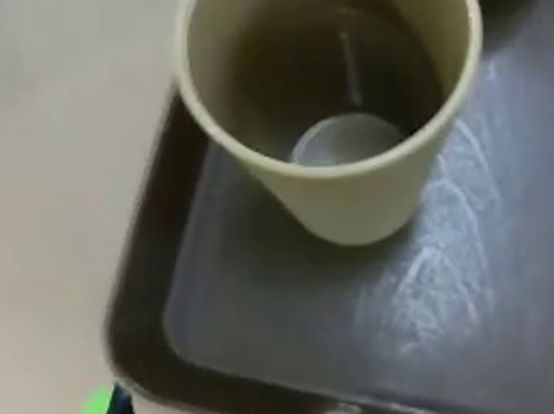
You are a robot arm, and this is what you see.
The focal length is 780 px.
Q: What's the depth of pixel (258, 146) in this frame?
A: About 0.307 m
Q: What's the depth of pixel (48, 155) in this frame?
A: About 0.393 m
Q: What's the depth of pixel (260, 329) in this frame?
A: About 0.356 m
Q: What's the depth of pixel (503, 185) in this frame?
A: About 0.357 m
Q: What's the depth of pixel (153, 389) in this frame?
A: About 0.334 m
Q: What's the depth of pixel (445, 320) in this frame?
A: About 0.346 m
